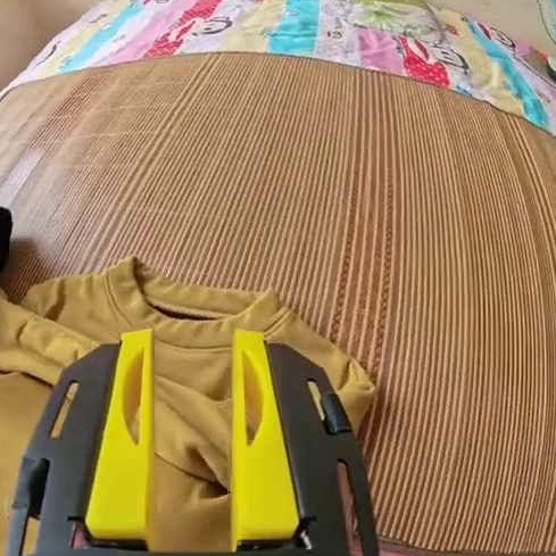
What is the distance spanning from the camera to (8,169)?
546 mm

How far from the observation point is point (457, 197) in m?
0.496

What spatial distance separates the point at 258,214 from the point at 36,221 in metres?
0.397

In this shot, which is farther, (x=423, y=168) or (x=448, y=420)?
(x=423, y=168)

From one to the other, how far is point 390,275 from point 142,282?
322mm

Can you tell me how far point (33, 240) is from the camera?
442 mm

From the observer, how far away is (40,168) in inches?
21.07

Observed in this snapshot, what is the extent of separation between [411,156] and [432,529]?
54.6 cm

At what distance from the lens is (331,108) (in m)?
0.599

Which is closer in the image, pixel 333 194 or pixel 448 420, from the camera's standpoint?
pixel 448 420

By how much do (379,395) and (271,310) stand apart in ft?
0.509

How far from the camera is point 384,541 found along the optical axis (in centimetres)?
25.4

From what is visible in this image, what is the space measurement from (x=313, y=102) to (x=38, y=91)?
32.75 inches

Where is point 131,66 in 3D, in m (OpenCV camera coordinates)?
(-0.353, -0.605, 0.727)

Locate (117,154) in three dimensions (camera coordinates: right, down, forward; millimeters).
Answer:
(-284, -247, 533)

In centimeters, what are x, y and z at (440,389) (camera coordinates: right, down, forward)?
(19.9, 11.9, 34.7)

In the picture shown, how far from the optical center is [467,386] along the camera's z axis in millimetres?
349

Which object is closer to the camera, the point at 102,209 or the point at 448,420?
the point at 448,420

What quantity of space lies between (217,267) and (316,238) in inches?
5.52

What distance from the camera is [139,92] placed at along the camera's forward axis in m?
0.644

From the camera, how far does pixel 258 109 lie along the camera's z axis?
1.931ft
